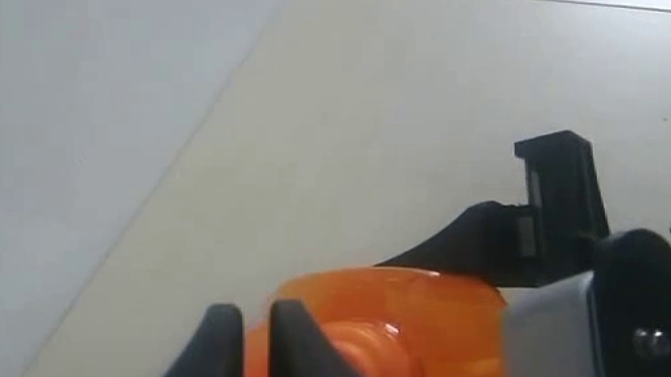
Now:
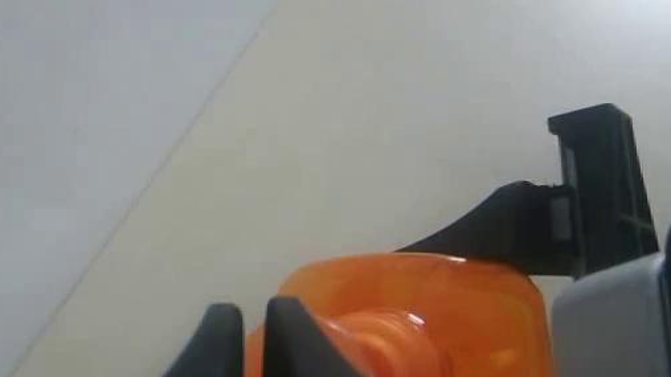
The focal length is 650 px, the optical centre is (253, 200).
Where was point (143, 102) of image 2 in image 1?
[144, 119]
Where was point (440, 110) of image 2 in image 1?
[430, 125]
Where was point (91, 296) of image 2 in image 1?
[95, 306]
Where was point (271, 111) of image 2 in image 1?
[268, 126]
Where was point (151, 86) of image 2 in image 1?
[152, 103]
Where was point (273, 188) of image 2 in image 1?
[269, 201]
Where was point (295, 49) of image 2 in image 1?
[291, 66]
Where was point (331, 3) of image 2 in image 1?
[326, 20]
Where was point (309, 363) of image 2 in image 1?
on the gripper
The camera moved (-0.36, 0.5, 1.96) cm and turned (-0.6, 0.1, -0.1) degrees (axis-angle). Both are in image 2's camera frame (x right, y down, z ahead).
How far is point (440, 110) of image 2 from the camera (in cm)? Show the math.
Same point in image 1: (430, 125)
Lens distortion: small
With the camera's turn undone = (430, 125) rotated by (0.6, -0.1, 0.1) degrees = (429, 118)
Disparity in x = 429 - 440 = -11 px
Pixels from centre = 429 - 253 = 176 px
Depth = (focal length · move right - pixels from centre · move ahead) / disparity = (650 · (-0.36) - 176 · 1.96) / (-11) = (-234 - 344.96) / (-11) = -578.96 / (-11) = 52.6 cm
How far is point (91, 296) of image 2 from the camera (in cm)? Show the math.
Same point in image 1: (95, 306)
Lens distortion: small
With the camera's turn undone = (95, 306) rotated by (0.6, -0.1, 0.1) degrees = (94, 299)
Disparity in x = 94 - 91 = 3 px, too small to triangulate
Depth by eye ≈ 48.4 cm
